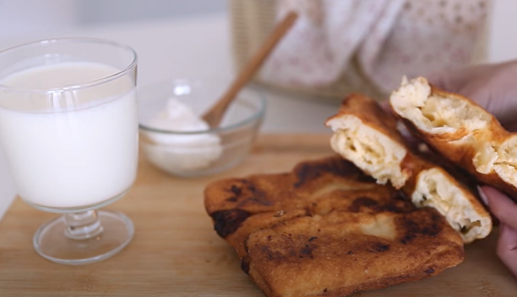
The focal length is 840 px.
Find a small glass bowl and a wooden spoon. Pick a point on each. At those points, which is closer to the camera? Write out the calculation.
Small glass bowl: pixel (194, 140), depth ≈ 64.8 cm
Wooden spoon: pixel (248, 71), depth ≈ 71.6 cm
Comparison: 64.8 < 71.6
Answer: small glass bowl
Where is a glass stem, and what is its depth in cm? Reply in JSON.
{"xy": [82, 225], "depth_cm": 57.6}
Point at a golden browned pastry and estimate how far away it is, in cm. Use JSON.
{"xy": [403, 165], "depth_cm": 54.0}
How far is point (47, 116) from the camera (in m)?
0.497
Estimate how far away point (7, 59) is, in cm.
53.0
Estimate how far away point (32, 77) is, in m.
0.522
